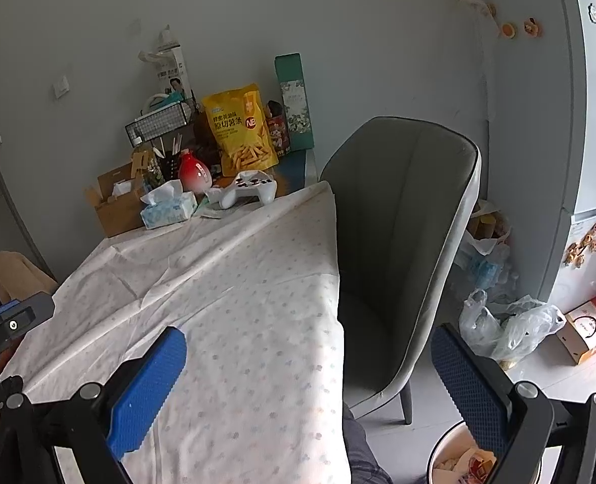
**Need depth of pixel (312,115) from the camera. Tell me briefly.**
From the viewpoint of this photo, pixel (312,115) is 42.6 inches away.

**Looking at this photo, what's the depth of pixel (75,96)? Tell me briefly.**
The range from the camera to pixel (75,96) is 40.3 inches.

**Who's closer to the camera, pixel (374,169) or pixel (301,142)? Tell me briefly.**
Between pixel (374,169) and pixel (301,142), the one more in the foreground is pixel (374,169).

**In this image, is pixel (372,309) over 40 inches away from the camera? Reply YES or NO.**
NO

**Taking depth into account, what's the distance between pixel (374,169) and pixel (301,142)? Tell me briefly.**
The real-world distance between pixel (374,169) and pixel (301,142) is approximately 18.5 inches.

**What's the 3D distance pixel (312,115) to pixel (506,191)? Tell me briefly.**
As the crow flies, pixel (312,115) to pixel (506,191) is 32.4 inches.

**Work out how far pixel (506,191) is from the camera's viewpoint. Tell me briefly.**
The distance from the camera to pixel (506,191) is 40.0 inches.

